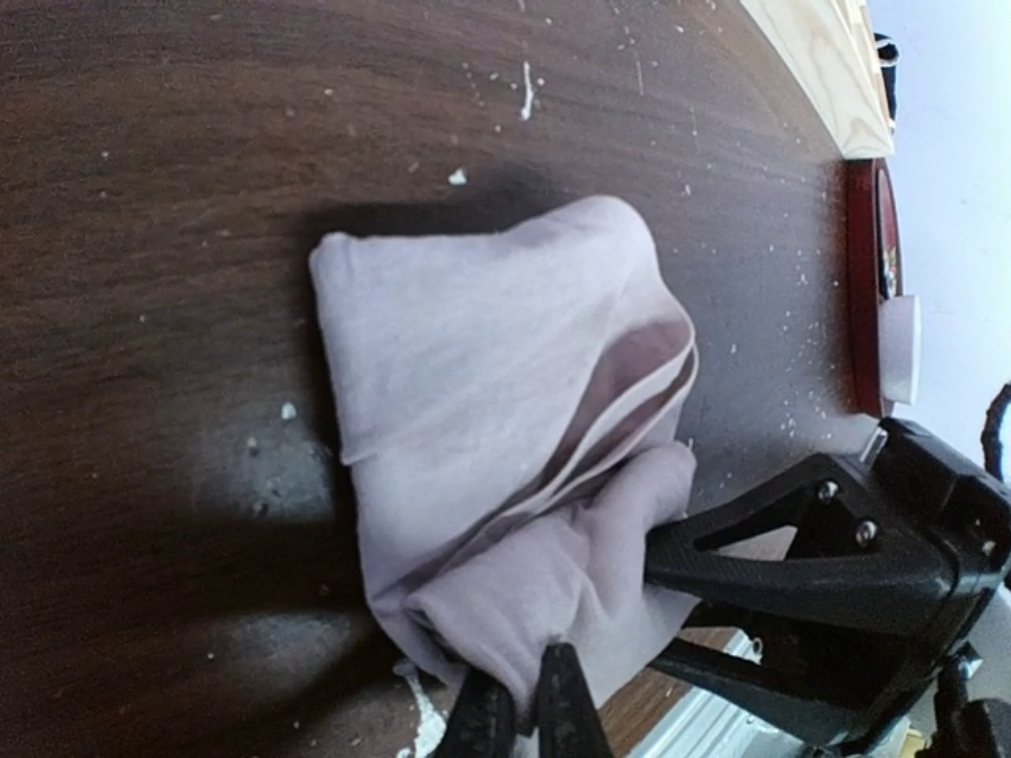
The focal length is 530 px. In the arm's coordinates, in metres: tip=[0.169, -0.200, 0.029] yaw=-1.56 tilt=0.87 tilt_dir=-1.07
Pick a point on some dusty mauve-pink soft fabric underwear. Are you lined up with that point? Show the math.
Dusty mauve-pink soft fabric underwear: at (474, 395)
Going straight down, the gripper lands at: (449, 625)
Offset right in the picture ≈ -0.002 m
Offset up in the picture ≈ 0.052 m
Picture right, in the arm's axes = (cos(yaw), sin(yaw)) = (cos(-1.56), sin(-1.56)) = (0.011, -1.000)
Picture up, in the arm's axes = (-sin(yaw), cos(yaw)) = (1.000, 0.011)
Move = offset right × picture right + offset up × picture up = -0.002 × (0.011, -1.000) + 0.052 × (1.000, 0.011) = (0.052, 0.003) m
New position = tip + move = (0.169, -0.200) + (0.052, 0.003) = (0.221, -0.197) m
Distance to move = √(0.052² + 0.003²) = 0.052 m
Lined up (within 0.02 m)? 0.052 ≥ 0.02, so no
